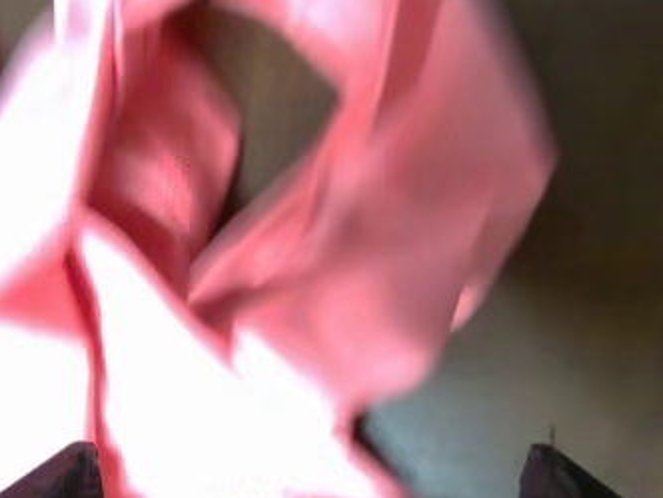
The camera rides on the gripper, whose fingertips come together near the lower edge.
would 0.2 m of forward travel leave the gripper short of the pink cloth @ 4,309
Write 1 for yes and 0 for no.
0
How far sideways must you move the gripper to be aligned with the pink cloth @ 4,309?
It comes to 7.6 cm to the left.
